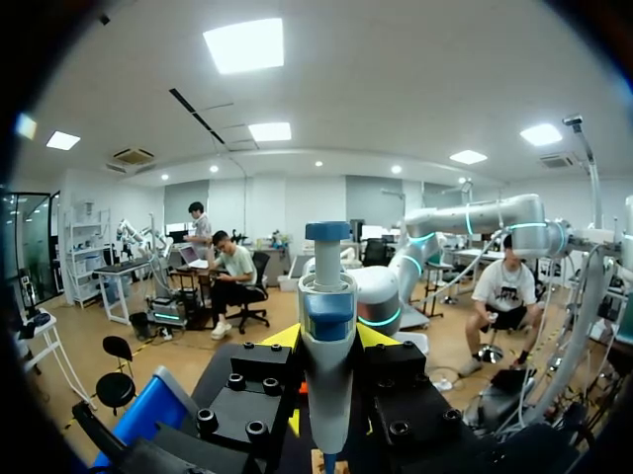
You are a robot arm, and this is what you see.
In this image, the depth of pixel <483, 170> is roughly 393 centimeters.
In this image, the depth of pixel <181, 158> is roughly 316 centimeters.
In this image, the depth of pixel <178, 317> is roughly 192 centimeters.
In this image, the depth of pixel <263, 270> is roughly 243 centimeters.
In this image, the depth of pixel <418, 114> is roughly 211 centimeters.
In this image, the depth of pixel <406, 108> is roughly 202 centimeters.
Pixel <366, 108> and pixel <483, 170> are 388 centimeters apart.
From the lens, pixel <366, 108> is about 214 centimeters away.
